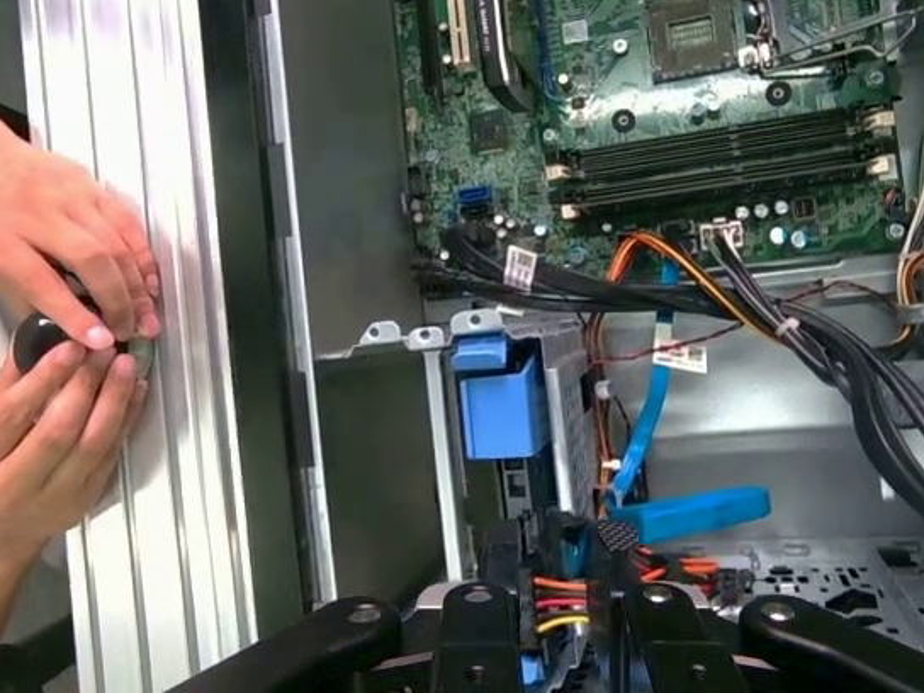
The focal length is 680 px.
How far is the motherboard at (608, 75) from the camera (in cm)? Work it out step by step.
Real size ≈ 25.3 cm
Endpoints: (401, 75), (897, 75)
Apparent size = 897 - 401 = 496 px
Distance = focal length · real size / apparent size = 680 · 25.3 / 496 = 34.7 cm
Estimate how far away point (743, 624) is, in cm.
11.0
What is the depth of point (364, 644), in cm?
10.1
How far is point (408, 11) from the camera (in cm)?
37.6
